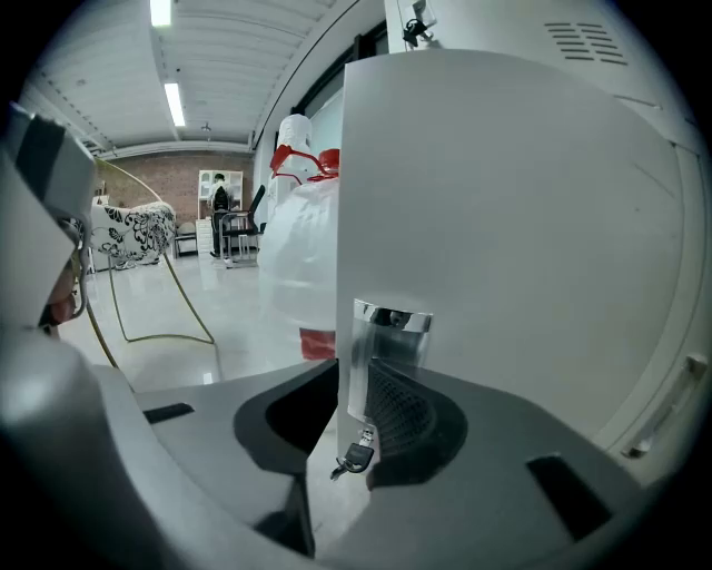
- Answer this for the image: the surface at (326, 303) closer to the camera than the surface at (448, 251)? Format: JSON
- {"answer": false}
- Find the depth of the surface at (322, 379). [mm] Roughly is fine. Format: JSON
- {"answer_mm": 90}
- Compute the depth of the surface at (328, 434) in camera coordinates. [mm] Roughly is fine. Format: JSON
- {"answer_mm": 264}
